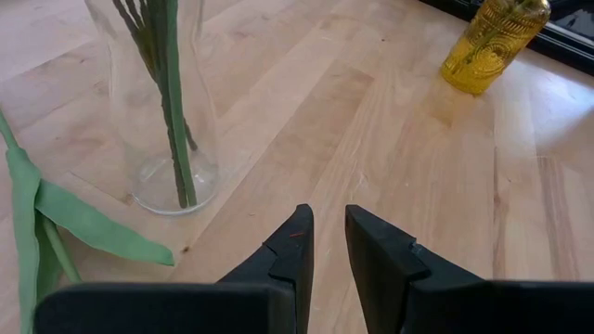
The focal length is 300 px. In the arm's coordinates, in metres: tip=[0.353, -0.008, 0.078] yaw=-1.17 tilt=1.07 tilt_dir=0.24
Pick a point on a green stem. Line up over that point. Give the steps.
Green stem: pixel (62, 255)
Spot straight below the gripper: (279, 293)
Error right in the image ≈ -0.112 m
Error up in the image ≈ 0.006 m
Image right, in the arm's axes = (cos(yaw), sin(yaw)) = (cos(-1.17), sin(-1.17)) = (0.390, -0.921)
Image up, in the arm's axes = (-sin(yaw), cos(yaw)) = (0.921, 0.390)
Move = error right × image right + error up × image up = -0.112 × (0.390, -0.921) + 0.006 × (0.921, 0.390) = (-0.038, 0.105) m
Target = tip + move = (0.353, -0.008) + (-0.038, 0.105) = (0.315, 0.097) m
Length of the move = √((-0.038)² + 0.105²) = 0.112 m
Already lined up (within 0.02 m)? 0.112 ≥ 0.02, so no
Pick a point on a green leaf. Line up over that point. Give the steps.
Green leaf: pixel (102, 233)
Spot straight below the gripper: (279, 293)
Error right in the image ≈ -0.095 m
Error up in the image ≈ 0.016 m
Image right, in the arm's axes = (cos(yaw), sin(yaw)) = (cos(-1.17), sin(-1.17)) = (0.390, -0.921)
Image up, in the arm's axes = (-sin(yaw), cos(yaw)) = (0.921, 0.390)
Move = error right × image right + error up × image up = -0.095 × (0.390, -0.921) + 0.016 × (0.921, 0.390) = (-0.022, 0.094) m
Target = tip + move = (0.353, -0.008) + (-0.022, 0.094) = (0.331, 0.086) m
Length of the move = √((-0.022)² + 0.094²) = 0.097 m
Already lined up (within 0.02 m)? 0.097 ≥ 0.02, so no
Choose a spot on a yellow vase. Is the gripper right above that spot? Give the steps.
Yellow vase: pixel (508, 22)
Spot straight below the gripper: (279, 293)
Error right in the image ≈ 0.208 m
Error up in the image ≈ 0.256 m
Image right, in the arm's axes = (cos(yaw), sin(yaw)) = (cos(-1.17), sin(-1.17)) = (0.390, -0.921)
Image up, in the arm's axes = (-sin(yaw), cos(yaw)) = (0.921, 0.390)
Move = error right × image right + error up × image up = 0.208 × (0.390, -0.921) + 0.256 × (0.921, 0.390) = (0.317, -0.092) m
Target = tip + move = (0.353, -0.008) + (0.317, -0.092) = (0.670, -0.100) m
Length of the move = √(0.317² + (-0.092)²) = 0.330 m
Lined up (within 0.02 m)? 0.330 ≥ 0.02, so no
